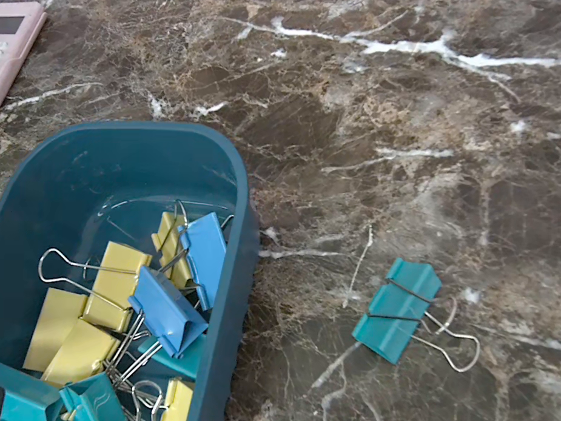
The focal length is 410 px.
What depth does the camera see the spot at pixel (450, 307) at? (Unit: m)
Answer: It's about 0.226 metres away.
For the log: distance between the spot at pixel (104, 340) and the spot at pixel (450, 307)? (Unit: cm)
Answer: Estimated: 20.7 centimetres.
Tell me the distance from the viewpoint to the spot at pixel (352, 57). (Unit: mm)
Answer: About 318 millimetres.
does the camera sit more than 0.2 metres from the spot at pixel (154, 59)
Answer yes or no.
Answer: Yes
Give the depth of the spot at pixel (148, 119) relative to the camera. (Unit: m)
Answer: It's 0.345 metres away.
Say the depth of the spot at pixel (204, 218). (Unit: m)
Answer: I'd estimate 0.247 metres.
